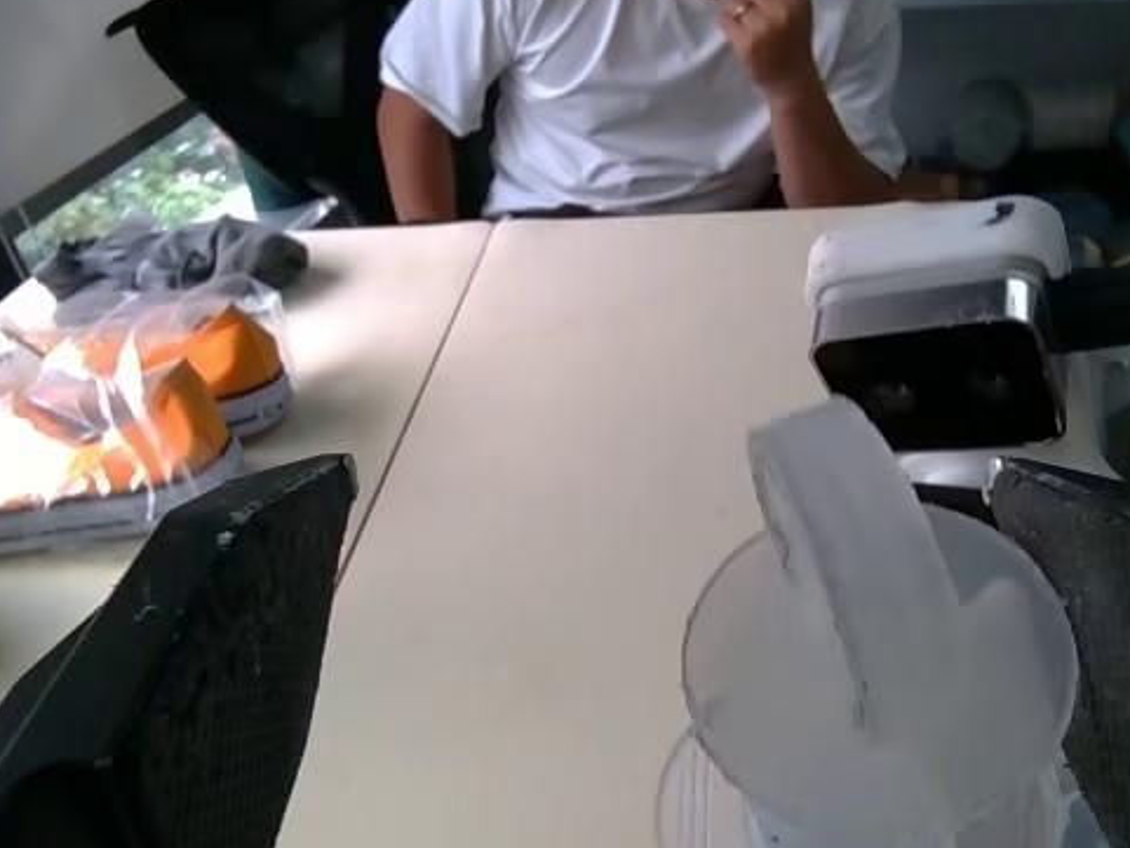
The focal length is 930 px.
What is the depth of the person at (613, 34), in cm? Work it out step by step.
Real span ≈ 56.1 cm
Opposite edges: (385, 43), (902, 23)
Apparent span = √((902 − 385)² + (43 − 23)²) = 517 px
Depth = focal length × real span / apparent span = 930 × 56.1 / 517 = 100.9 cm
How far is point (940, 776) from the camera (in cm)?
8.1
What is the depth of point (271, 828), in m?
0.08
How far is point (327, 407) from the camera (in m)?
0.56
